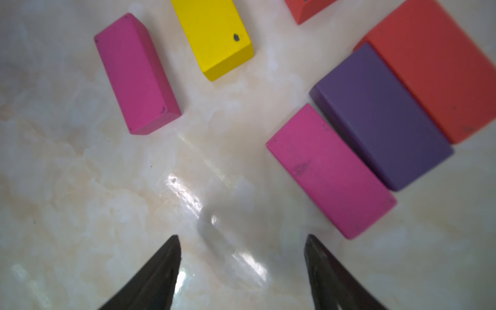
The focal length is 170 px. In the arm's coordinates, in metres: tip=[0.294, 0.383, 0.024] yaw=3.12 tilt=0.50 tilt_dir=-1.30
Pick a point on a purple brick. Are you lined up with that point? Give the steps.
Purple brick: at (372, 111)
Going straight down, the gripper lands at: (245, 238)
Offset right in the image ≈ 0.062 m
Offset up in the image ≈ 0.066 m
Image right, in the arm's axes = (cos(yaw), sin(yaw)) = (cos(3.12), sin(3.12)) = (-1.000, 0.022)
Image up, in the arm's axes = (-sin(yaw), cos(yaw)) = (-0.022, -1.000)
Move = offset right × image right + offset up × image up = 0.062 × (-1.000, 0.022) + 0.066 × (-0.022, -1.000) = (-0.063, -0.065) m
Goal = tip + move = (0.294, 0.383) + (-0.063, -0.065) = (0.231, 0.318) m
Length of the move = √((-0.063)² + (-0.065)²) = 0.091 m
Lined up (within 0.02 m)? 0.091 ≥ 0.02, so no
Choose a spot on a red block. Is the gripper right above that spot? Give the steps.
Red block: at (433, 56)
Going straight down, the gripper lands at: (245, 238)
Offset right in the image ≈ 0.085 m
Offset up in the image ≈ 0.089 m
Image right, in the arm's axes = (cos(yaw), sin(yaw)) = (cos(3.12), sin(3.12)) = (-1.000, 0.022)
Image up, in the arm's axes = (-sin(yaw), cos(yaw)) = (-0.022, -1.000)
Move = offset right × image right + offset up × image up = 0.085 × (-1.000, 0.022) + 0.089 × (-0.022, -1.000) = (-0.087, -0.087) m
Goal = tip + move = (0.294, 0.383) + (-0.087, -0.087) = (0.207, 0.296) m
Length of the move = √((-0.087)² + (-0.087)²) = 0.123 m
Lined up (within 0.02 m)? 0.123 ≥ 0.02, so no
